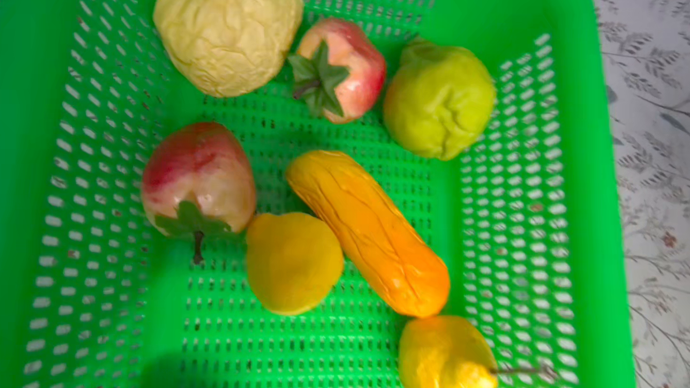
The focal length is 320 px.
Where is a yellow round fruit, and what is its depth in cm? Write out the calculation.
Position in the image: (295, 257)
Opposite edges: (246, 265), (343, 262)
Apparent size = sqrt((343 - 246)**2 + (265 - 262)**2) = 97 px
Real size ~ 5.3 cm
Distance = focal length * real size / apparent size = 320 * 5.3 / 97 = 17.5 cm
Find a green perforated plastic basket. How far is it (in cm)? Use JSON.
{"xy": [88, 330], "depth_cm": 14.3}
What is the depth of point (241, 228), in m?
0.179
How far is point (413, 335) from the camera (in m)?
0.195
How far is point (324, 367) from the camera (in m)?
0.210
